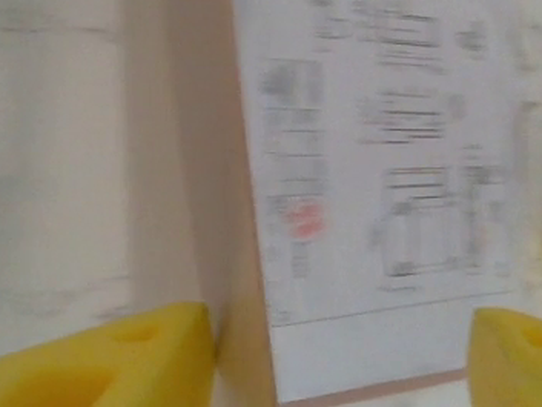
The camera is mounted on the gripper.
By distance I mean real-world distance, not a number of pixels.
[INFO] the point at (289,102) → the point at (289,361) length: 5.6 inches.
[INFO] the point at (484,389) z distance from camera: 3.5 inches.
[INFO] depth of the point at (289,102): 13.1 inches.
